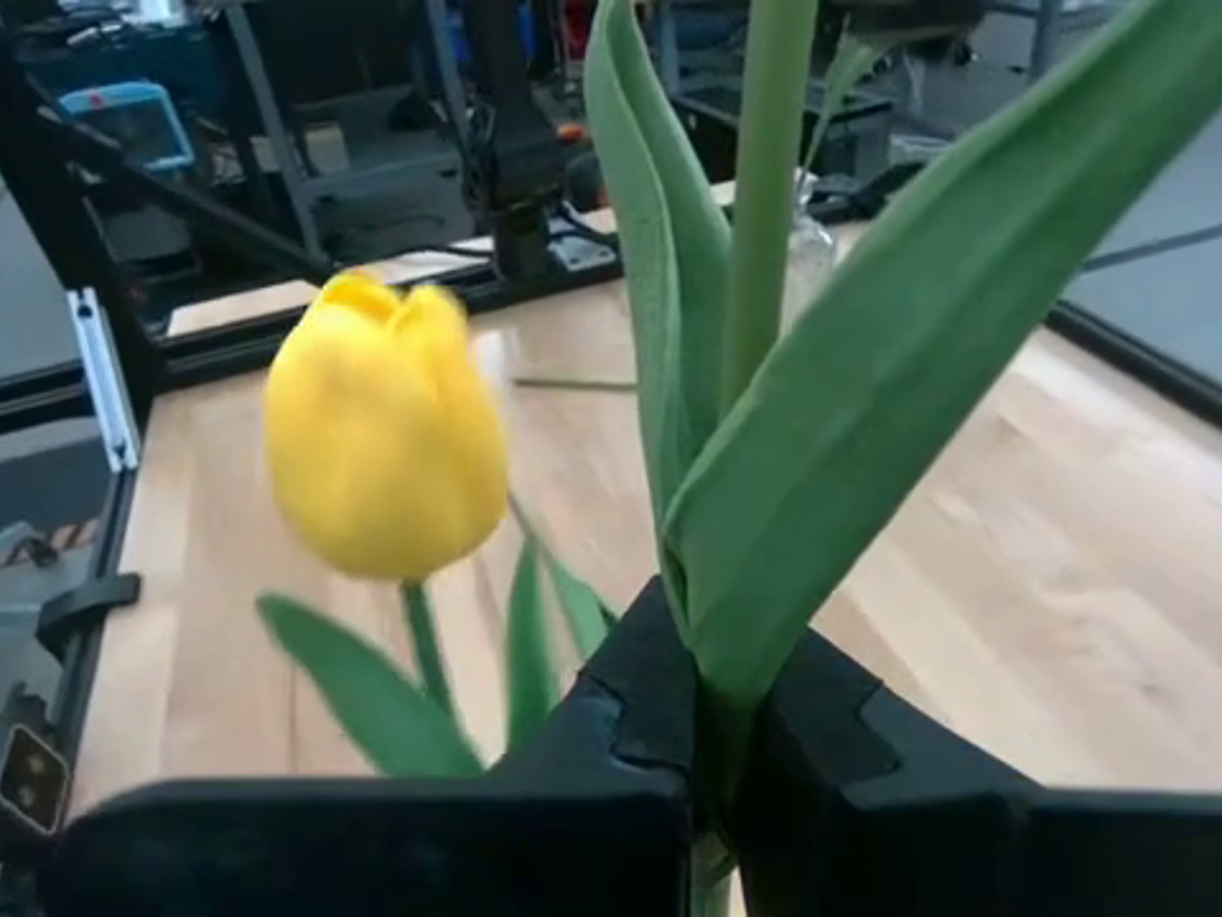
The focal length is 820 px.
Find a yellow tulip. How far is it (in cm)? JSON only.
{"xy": [388, 467], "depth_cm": 11.8}
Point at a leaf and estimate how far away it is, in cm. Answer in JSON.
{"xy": [948, 281], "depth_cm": 7.0}
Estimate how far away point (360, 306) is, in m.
0.121
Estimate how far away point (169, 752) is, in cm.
43.0
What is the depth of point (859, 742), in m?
0.063
